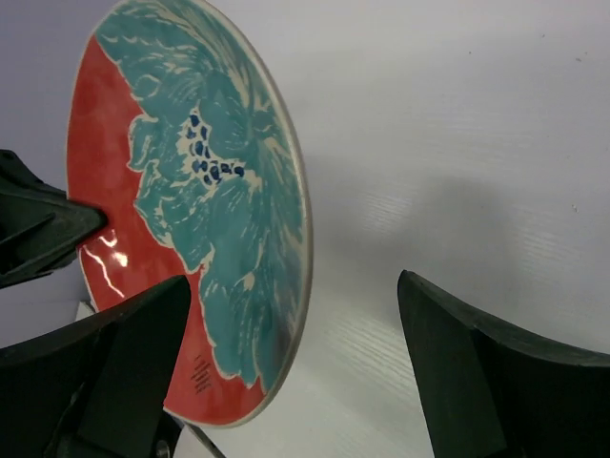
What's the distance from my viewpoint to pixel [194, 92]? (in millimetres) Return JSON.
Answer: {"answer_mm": 178}
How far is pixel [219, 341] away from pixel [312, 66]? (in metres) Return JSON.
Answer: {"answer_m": 0.349}
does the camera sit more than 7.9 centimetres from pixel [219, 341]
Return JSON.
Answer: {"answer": true}
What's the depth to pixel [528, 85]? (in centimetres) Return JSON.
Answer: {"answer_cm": 28.0}
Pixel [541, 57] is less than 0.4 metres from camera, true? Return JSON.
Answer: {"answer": true}
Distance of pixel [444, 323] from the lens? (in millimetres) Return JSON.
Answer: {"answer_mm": 98}
